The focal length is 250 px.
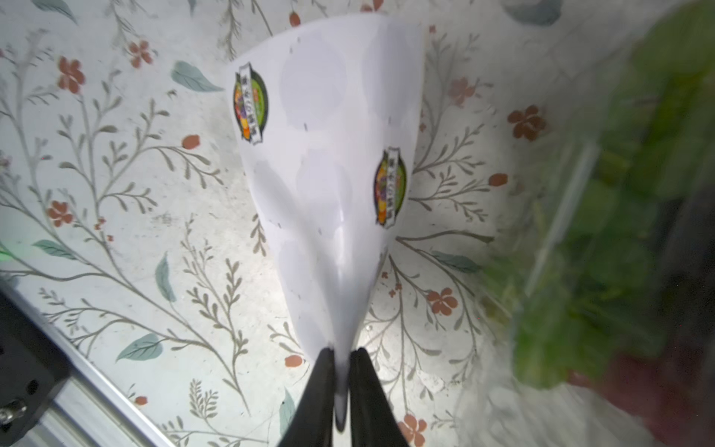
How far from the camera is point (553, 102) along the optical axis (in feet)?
0.408

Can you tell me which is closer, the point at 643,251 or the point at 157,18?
the point at 643,251

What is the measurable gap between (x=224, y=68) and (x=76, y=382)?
0.692ft

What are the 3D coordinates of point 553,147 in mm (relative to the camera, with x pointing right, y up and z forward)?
(105, 34, 126)

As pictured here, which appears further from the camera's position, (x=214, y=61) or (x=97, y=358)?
(x=97, y=358)

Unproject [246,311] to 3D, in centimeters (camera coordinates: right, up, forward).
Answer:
(-5.9, -5.1, 14.8)

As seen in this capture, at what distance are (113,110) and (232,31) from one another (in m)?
0.083

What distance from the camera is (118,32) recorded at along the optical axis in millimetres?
142

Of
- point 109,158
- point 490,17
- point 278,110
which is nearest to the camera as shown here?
point 278,110

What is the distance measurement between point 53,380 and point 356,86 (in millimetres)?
241

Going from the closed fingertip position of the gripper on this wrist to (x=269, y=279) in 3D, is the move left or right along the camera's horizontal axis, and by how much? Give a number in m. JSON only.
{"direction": "left", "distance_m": 0.045}

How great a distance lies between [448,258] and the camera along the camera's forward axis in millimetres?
135

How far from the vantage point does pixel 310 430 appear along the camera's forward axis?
6.1 centimetres

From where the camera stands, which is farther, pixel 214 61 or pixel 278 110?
pixel 214 61

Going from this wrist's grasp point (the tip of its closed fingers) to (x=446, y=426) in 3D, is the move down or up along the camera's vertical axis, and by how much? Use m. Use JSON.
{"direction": "down", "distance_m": 0.059}

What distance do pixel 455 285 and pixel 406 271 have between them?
27 mm

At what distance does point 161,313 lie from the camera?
0.153 m

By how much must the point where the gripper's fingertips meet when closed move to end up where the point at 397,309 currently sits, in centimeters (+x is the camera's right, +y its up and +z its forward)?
(2.7, 0.4, 4.4)

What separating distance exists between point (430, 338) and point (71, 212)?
0.226m

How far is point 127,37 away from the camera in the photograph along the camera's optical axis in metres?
0.141

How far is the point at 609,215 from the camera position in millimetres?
84

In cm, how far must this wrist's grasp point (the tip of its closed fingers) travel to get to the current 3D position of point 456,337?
7.4

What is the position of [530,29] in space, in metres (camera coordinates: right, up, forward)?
(0.091, 0.087, 0.123)

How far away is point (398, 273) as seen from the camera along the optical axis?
138mm

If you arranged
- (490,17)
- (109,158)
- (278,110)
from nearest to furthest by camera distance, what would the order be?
1. (278,110)
2. (490,17)
3. (109,158)

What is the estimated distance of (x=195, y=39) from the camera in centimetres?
13.8

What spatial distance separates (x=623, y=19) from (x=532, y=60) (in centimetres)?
4.3
